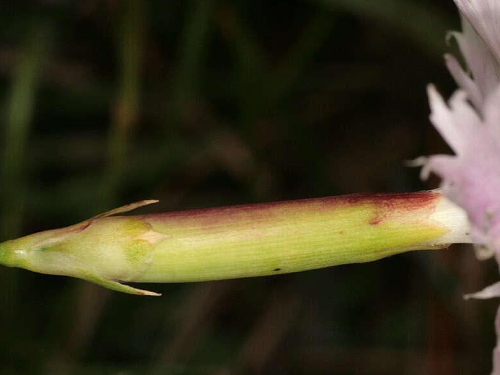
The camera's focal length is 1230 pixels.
Physically, the flower calyx tube is about 0.023m in length.
